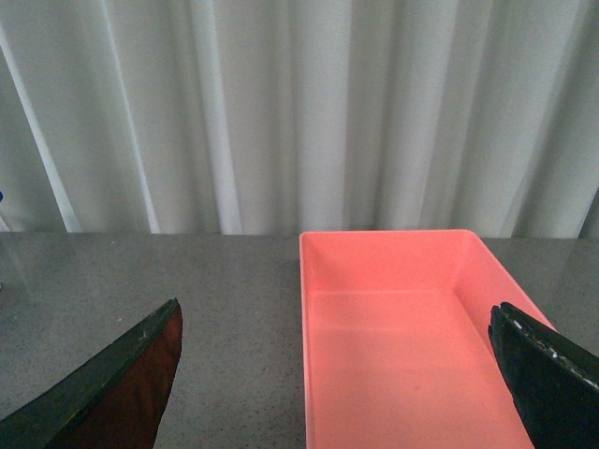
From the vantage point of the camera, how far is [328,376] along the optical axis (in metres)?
0.44

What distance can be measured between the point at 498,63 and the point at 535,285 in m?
0.36

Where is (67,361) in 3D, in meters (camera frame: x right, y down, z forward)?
(-0.290, 0.166, 0.461)

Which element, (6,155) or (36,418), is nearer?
(36,418)

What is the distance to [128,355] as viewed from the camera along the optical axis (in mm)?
76

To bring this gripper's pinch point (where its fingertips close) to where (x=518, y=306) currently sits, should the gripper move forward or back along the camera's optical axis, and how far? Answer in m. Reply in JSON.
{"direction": "forward", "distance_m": 0.318}

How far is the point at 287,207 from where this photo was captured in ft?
2.43

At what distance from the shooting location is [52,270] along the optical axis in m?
0.63

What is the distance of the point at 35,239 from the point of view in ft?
2.36

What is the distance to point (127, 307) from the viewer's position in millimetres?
551

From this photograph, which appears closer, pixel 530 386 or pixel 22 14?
pixel 530 386

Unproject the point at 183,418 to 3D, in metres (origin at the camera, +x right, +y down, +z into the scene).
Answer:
(-0.124, 0.202, 0.394)

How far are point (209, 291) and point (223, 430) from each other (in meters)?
0.24

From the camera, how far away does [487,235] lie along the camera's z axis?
2.367 feet

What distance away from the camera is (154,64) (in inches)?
22.83

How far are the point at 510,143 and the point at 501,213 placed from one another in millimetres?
133

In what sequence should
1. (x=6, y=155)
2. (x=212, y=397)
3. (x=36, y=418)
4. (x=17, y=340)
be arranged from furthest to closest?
(x=6, y=155), (x=17, y=340), (x=212, y=397), (x=36, y=418)

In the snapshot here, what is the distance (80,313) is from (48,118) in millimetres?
337

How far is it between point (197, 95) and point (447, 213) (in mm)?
524

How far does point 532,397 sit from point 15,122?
0.82 m

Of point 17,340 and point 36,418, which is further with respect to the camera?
point 17,340

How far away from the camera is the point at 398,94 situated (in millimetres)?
603

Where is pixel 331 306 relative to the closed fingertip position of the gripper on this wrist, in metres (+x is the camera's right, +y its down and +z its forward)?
(0.039, 0.091, 0.447)

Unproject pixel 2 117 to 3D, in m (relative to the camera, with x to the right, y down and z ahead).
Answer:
(-0.517, -0.194, 0.642)

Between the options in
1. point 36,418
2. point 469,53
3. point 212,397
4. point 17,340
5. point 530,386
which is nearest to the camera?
point 36,418

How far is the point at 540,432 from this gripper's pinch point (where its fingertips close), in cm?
5.4

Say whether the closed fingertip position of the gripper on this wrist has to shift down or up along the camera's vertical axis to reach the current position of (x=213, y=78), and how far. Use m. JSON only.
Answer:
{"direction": "up", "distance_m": 0.257}
